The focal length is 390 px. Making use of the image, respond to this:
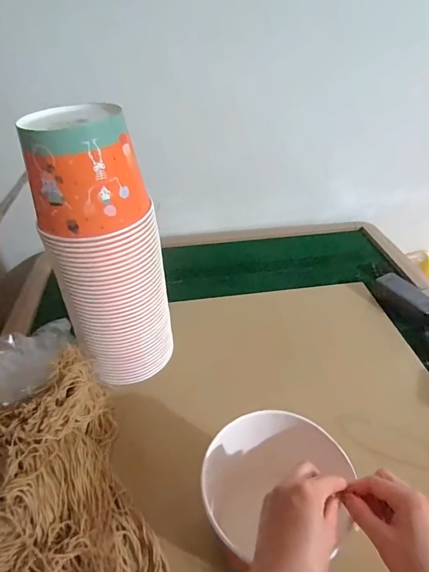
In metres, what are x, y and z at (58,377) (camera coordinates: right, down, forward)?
(-0.232, 0.136, 0.578)

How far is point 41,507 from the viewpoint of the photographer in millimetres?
462

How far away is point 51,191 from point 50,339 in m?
0.29

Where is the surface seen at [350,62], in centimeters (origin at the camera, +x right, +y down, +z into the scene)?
(42.1, -68.9, 119.6)

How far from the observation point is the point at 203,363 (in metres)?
0.90

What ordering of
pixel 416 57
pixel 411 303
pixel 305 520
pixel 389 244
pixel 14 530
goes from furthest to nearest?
pixel 416 57
pixel 389 244
pixel 411 303
pixel 14 530
pixel 305 520

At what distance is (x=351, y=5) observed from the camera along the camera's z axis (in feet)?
3.69

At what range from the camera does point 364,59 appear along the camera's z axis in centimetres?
118.0

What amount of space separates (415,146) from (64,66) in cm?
111.1

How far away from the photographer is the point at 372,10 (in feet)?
3.63

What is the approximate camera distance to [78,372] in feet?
1.93

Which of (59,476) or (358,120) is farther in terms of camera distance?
(358,120)

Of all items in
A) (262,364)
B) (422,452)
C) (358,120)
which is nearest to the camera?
(422,452)

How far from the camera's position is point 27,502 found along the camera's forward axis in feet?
1.50

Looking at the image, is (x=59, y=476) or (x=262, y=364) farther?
(x=262, y=364)

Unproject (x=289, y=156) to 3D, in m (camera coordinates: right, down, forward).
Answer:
(0.266, -0.458, 1.371)

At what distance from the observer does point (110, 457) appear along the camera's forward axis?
21.99 inches

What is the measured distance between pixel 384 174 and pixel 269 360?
0.81 metres

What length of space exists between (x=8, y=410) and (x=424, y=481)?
611mm

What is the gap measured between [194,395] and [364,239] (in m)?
0.61

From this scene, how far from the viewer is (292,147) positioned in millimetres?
1363

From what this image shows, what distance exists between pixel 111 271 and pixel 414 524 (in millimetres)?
451
